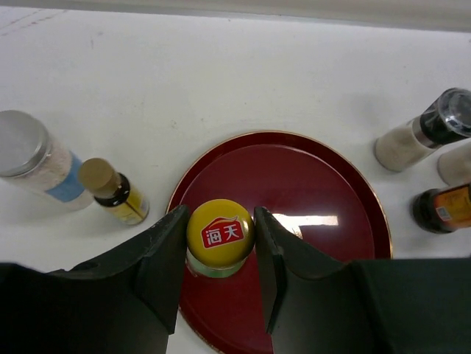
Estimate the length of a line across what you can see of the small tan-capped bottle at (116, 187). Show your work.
Actual size ≈ 3.6 cm
Opposite edges: (100, 205), (127, 177)
Apparent size = √((127 - 100)² + (205 - 177)²) = 39 px
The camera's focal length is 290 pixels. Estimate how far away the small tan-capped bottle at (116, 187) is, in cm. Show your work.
Depth = focal length × actual size / apparent size = 290 × 3.6 / 39 = 26.8 cm
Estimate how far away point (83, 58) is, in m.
0.44
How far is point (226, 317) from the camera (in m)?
0.35
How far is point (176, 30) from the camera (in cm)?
47.5
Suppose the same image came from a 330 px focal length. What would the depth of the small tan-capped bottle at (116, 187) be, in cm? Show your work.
Depth = focal length × actual size / apparent size = 330 × 3.6 / 39 = 30.5 cm
